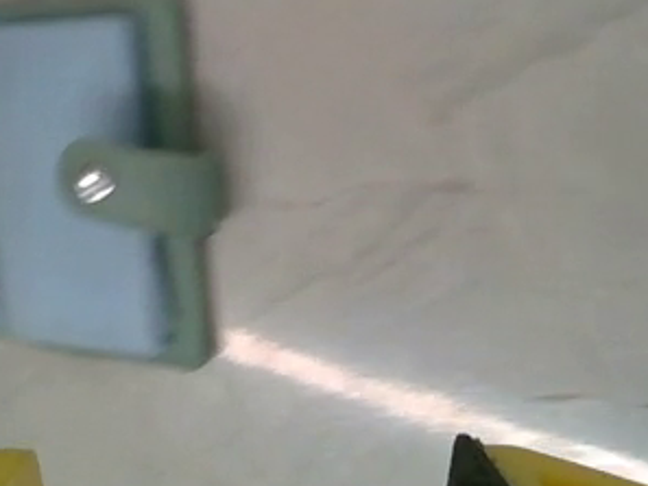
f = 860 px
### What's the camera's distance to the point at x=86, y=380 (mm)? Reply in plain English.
The scene depth at the point at x=86, y=380 is 266 mm.

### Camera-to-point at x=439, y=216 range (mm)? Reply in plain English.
Seen from the camera, the point at x=439, y=216 lies at a depth of 208 mm.

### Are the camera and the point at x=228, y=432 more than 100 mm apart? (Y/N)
Y.

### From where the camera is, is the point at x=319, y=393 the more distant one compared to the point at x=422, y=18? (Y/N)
Y.

